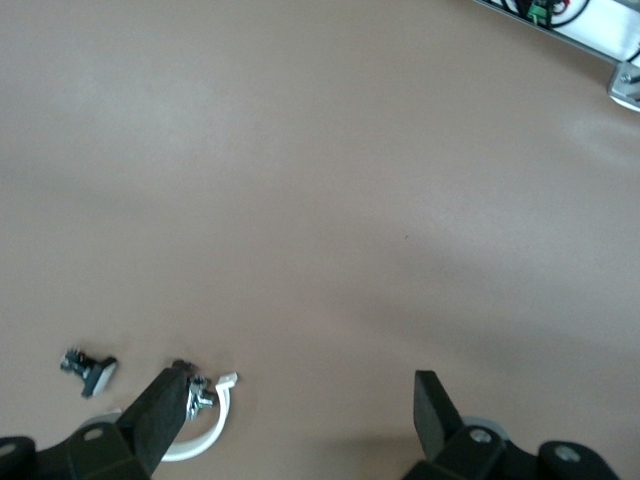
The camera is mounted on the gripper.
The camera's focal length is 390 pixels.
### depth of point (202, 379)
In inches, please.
21.5

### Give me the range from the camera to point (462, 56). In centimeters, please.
49.9

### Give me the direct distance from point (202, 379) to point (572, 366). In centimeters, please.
54.9

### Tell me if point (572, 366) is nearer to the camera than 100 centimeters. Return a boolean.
true

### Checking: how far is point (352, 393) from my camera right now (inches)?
22.3

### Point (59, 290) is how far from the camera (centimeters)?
52.0

